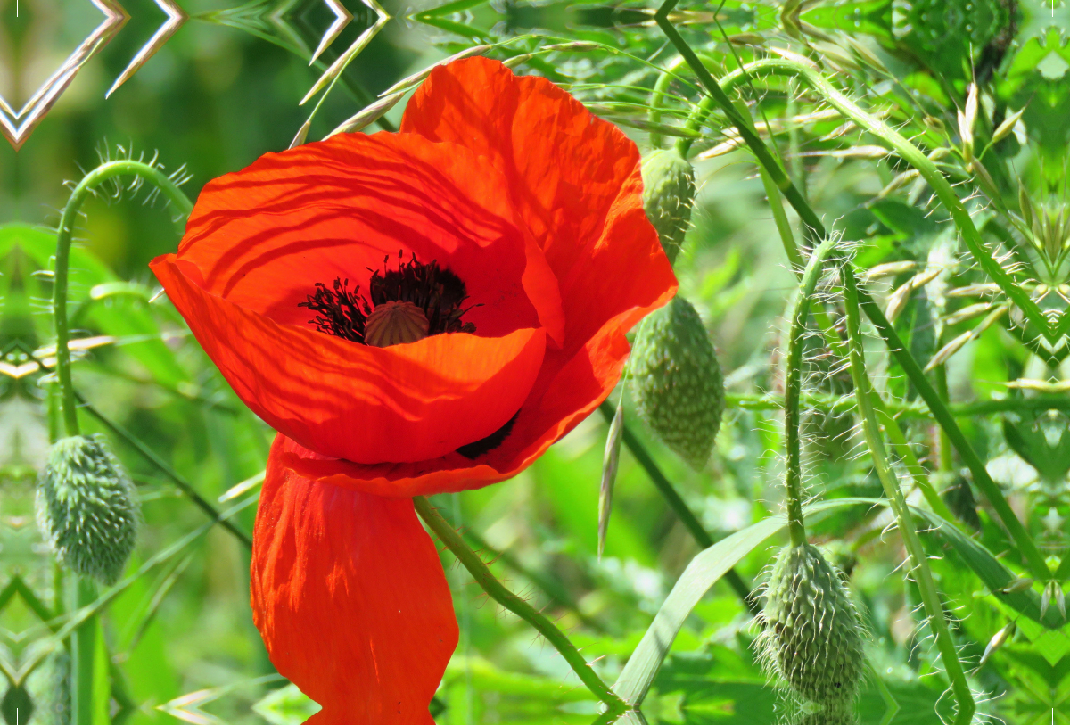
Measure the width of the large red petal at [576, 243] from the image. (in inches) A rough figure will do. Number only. 2
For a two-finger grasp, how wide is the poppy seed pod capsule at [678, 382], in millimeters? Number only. 13
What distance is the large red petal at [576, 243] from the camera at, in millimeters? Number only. 171
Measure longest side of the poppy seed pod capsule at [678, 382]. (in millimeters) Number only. 24
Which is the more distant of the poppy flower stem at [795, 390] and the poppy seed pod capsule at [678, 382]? poppy seed pod capsule
